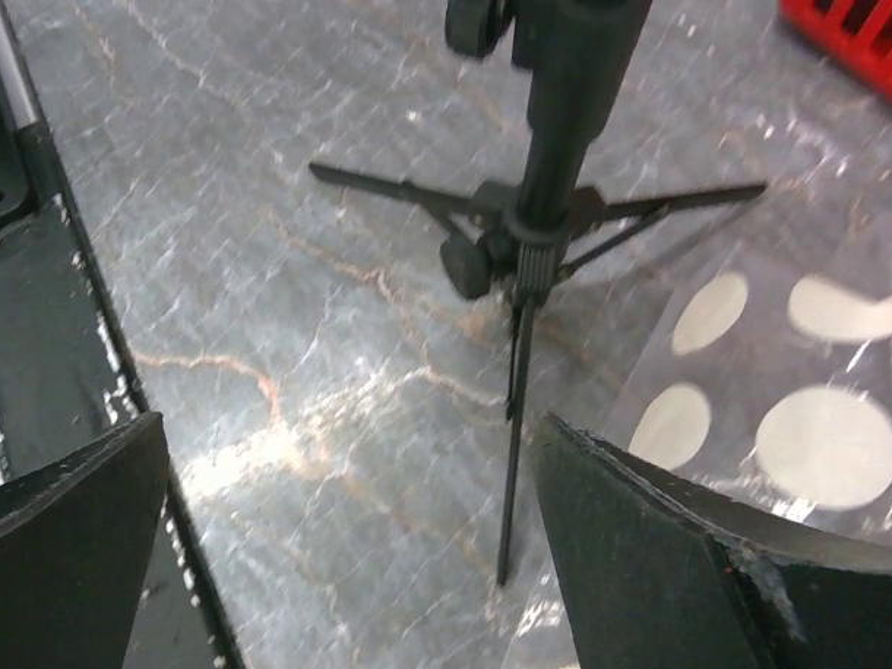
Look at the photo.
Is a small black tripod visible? yes
